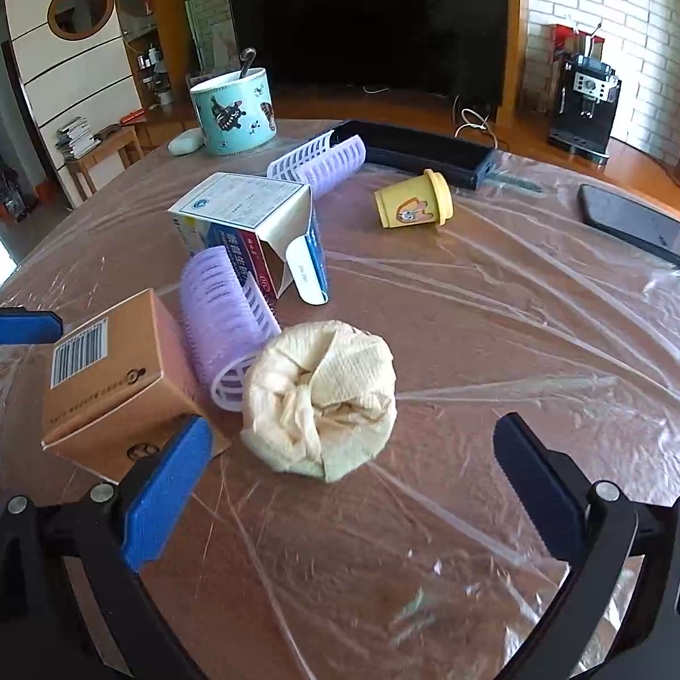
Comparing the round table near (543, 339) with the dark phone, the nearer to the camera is the round table.
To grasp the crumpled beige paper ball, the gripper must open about 5.1 centimetres.
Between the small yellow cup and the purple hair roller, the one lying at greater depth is the small yellow cup.
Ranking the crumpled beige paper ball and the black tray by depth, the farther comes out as the black tray.
